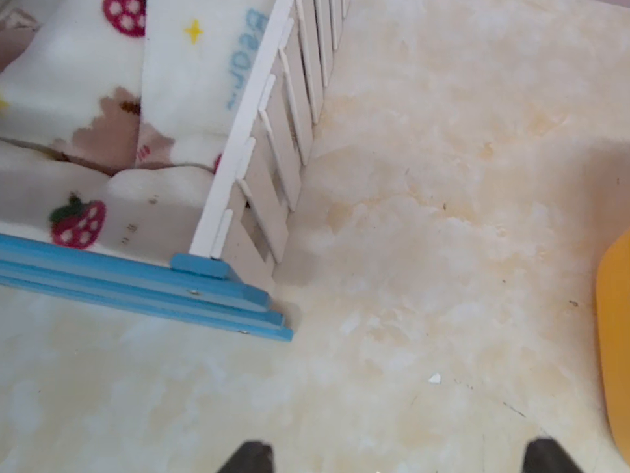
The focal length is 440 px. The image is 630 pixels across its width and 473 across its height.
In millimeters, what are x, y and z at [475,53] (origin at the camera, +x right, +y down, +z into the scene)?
(127, -134, 321)

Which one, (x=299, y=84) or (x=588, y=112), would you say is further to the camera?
(x=588, y=112)

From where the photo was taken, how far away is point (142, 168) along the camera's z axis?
27.5 centimetres

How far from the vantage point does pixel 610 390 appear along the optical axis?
0.218m

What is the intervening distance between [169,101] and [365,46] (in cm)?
15.1

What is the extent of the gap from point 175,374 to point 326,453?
92 mm

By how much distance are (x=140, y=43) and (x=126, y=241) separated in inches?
4.28

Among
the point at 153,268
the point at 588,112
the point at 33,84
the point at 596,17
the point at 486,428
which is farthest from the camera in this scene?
the point at 596,17

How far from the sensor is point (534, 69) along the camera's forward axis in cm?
31.3

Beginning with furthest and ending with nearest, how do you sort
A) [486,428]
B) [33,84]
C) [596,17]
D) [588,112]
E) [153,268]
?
1. [596,17]
2. [588,112]
3. [33,84]
4. [486,428]
5. [153,268]

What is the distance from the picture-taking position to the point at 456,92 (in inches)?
12.22

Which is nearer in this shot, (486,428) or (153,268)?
(153,268)

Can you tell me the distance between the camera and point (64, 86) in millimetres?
263

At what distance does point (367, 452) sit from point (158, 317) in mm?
137

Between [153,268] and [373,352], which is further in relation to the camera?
[373,352]

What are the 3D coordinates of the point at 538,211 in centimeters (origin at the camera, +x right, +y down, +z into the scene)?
(15.3, -1.6, 27.5)

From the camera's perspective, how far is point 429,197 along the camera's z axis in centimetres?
28.5

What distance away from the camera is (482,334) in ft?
0.828

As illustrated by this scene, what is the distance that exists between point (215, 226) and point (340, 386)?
0.122 m

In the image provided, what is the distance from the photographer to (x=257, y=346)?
262 millimetres

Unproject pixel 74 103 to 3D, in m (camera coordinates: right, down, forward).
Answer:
(-0.128, -0.069, 0.266)

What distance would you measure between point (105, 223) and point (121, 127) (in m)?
0.068

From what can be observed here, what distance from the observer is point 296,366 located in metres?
0.257
